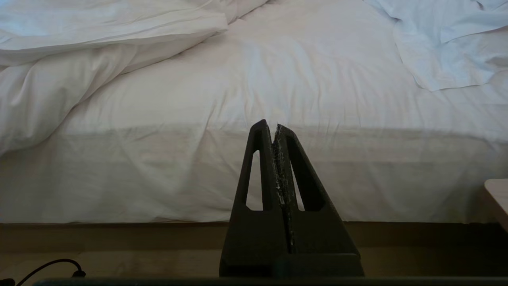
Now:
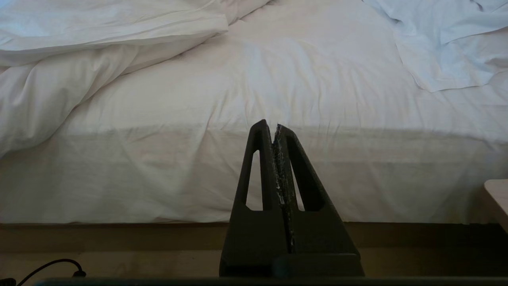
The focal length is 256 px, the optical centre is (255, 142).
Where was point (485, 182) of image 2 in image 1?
[486, 181]
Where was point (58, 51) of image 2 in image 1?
[57, 51]
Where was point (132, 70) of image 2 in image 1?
[131, 70]
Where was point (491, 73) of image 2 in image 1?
[491, 72]
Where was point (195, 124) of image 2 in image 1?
[194, 124]
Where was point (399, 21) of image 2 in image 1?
[399, 20]
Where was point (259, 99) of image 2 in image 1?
[258, 99]
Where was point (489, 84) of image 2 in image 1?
[490, 83]
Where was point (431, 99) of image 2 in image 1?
[432, 99]
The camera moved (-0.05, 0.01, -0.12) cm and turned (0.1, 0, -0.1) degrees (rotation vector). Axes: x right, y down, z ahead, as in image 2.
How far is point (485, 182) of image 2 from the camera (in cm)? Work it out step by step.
In image 1: (486, 181)
Lens distortion: small
Corrected for the turn = (486, 181) rotated by (-0.1, 0, 0.1) degrees = (486, 182)
Disparity in x = 486 − 485 = 1 px, too small to triangulate
Depth by eye ≈ 43.0 cm
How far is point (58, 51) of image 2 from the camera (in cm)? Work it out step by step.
In image 1: (57, 51)
Lens distortion: small
Corrected for the turn = (57, 51) rotated by (-0.1, 0, 0.1) degrees = (57, 51)
Disparity in x = 57 − 58 = -1 px, too small to triangulate
Depth by eye ≈ 36.0 cm
